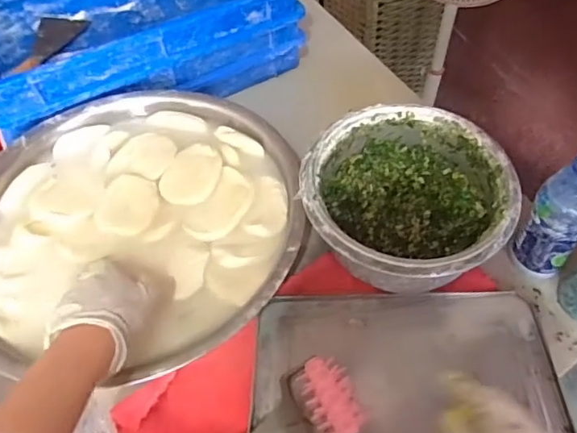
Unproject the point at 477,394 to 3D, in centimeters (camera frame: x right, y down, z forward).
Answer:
(17.6, 16.4, 46.5)

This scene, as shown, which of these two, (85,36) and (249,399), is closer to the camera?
(249,399)

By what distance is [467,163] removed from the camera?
65.0cm

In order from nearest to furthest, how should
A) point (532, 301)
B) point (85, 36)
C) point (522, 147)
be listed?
point (532, 301) → point (85, 36) → point (522, 147)

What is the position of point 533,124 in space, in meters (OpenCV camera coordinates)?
(0.665, -0.248, 1.283)

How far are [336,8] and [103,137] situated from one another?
1.00 metres

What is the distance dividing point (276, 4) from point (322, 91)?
26.5cm

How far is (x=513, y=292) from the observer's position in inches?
24.31

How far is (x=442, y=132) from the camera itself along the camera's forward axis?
650 mm

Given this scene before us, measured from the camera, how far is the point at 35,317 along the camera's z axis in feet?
1.82

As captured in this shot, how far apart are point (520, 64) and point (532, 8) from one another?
148 millimetres

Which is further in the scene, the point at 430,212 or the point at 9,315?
the point at 430,212

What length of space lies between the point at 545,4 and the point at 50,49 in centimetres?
108.0

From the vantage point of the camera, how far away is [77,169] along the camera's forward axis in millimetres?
666

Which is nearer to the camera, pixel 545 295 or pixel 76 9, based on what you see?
pixel 545 295

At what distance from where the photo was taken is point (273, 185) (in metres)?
0.63

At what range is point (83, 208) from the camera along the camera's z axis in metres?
0.63

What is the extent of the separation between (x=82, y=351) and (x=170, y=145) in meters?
0.32

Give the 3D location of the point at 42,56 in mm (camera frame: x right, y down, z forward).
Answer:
(-348, -231, 759)

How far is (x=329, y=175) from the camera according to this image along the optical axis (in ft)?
2.22

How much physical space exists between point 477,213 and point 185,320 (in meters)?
0.37

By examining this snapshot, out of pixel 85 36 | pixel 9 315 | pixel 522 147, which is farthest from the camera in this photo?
pixel 522 147

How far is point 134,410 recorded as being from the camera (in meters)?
0.58
